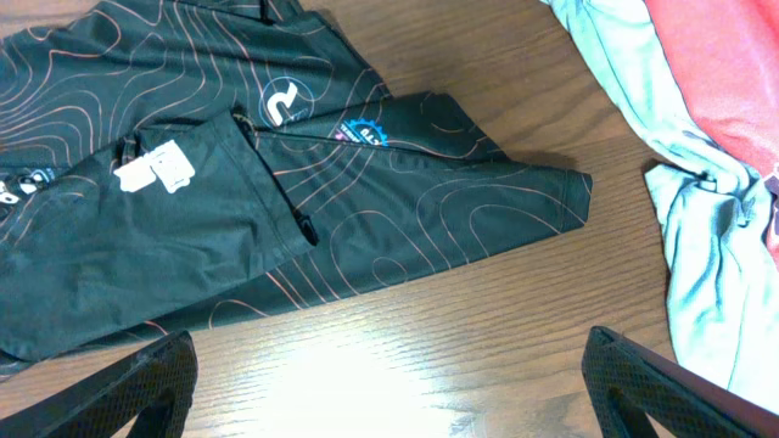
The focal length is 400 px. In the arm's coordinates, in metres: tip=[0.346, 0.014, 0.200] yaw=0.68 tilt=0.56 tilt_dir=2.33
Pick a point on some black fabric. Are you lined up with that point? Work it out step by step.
Black fabric: pixel (415, 198)
Spot straight below the gripper: (399, 298)
Error right in the image: about 0.013 m
Error up in the image: about 0.076 m
Image right, in the arm's axes = (cos(yaw), sin(yaw)) = (cos(0.68), sin(0.68)) = (0.778, 0.629)
Image up, in the arm's axes = (-sin(yaw), cos(yaw)) = (-0.629, 0.778)
Move = error right * image right + error up * image up = 0.013 * (0.778, 0.629) + 0.076 * (-0.629, 0.778) = (-0.038, 0.067) m
New position = tip + move = (0.346, 0.014) + (-0.038, 0.067) = (0.308, 0.081) m
Length of the move = sqrt((-0.038)^2 + 0.067^2) = 0.077 m
Lined up (within 0.02 m)? 0.077 >= 0.02, so no
